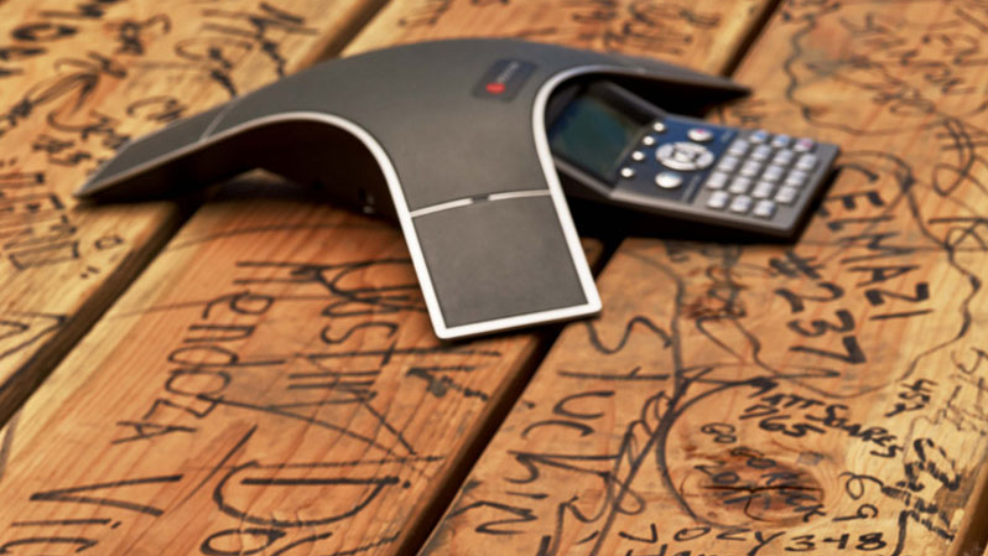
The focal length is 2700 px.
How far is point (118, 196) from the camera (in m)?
1.334
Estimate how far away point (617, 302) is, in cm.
123.1
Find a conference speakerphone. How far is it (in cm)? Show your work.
Location: (487, 159)
Opposite edges: (104, 165), (825, 172)
Span in the image = sqrt((825 - 104)**2 + (172 - 165)**2) = 721 px
Physical span ~ 34.0 cm
Distance = focal length * physical span / span in the image = 2700 * 34.0 / 721 = 127.3 cm
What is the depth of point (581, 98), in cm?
130.2
